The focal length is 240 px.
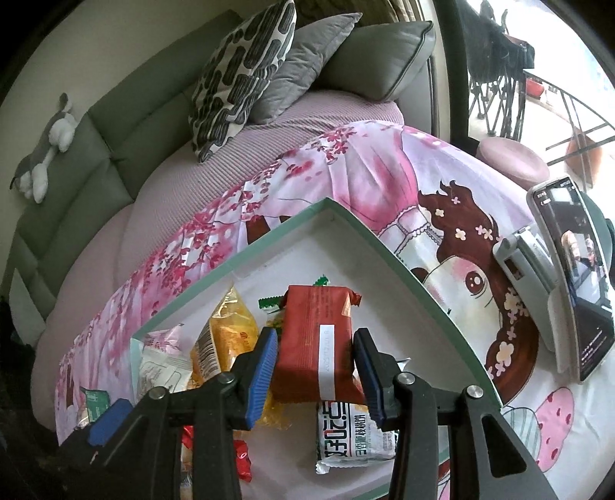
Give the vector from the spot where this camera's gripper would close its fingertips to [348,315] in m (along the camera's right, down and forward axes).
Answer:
(0.020, -0.010, 0.006)

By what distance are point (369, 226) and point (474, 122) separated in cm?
133.9

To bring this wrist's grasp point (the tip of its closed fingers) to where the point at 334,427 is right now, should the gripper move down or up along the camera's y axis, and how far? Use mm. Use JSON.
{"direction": "down", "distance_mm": 58}

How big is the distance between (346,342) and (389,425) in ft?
0.199

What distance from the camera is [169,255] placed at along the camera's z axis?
0.323 metres

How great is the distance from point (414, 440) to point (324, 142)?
1.242 ft

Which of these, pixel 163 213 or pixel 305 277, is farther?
pixel 163 213

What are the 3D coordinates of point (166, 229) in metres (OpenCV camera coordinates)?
(-0.275, -0.079, 0.380)

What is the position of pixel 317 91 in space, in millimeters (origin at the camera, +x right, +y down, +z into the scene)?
(15, -449, 465)

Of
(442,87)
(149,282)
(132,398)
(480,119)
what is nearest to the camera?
(132,398)

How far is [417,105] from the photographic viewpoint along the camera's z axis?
452 millimetres

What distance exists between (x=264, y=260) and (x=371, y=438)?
19.0 cm

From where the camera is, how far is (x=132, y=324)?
0.900ft

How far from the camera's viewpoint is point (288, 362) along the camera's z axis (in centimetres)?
11.7

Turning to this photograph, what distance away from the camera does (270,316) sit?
0.583ft

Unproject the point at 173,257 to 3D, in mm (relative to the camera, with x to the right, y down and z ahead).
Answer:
(-211, -20, 316)

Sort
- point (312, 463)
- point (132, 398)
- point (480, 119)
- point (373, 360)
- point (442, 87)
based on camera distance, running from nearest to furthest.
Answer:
point (373, 360) → point (312, 463) → point (132, 398) → point (442, 87) → point (480, 119)

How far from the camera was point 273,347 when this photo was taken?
109mm

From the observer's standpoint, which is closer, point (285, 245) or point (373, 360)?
point (373, 360)

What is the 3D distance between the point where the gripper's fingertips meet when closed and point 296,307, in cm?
2.3

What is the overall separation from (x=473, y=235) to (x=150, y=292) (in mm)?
413

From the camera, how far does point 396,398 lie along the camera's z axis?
7.1cm

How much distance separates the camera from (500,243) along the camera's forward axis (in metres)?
0.168

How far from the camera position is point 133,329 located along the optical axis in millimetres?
269

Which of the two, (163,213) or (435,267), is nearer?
(435,267)

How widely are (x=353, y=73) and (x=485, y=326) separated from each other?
1.827 feet

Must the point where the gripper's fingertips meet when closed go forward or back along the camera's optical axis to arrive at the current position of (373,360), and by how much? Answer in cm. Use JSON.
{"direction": "back", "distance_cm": 4.0}
